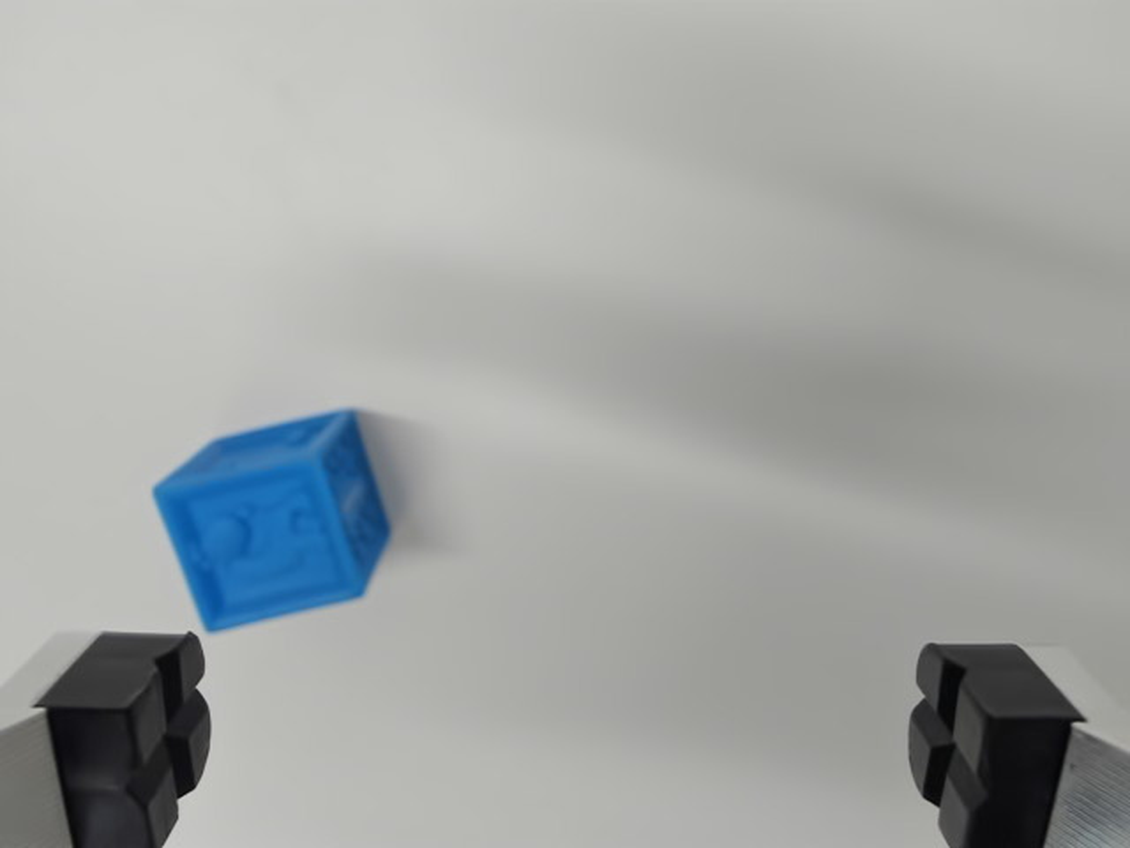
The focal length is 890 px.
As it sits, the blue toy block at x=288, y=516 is 5 centimeters tall.
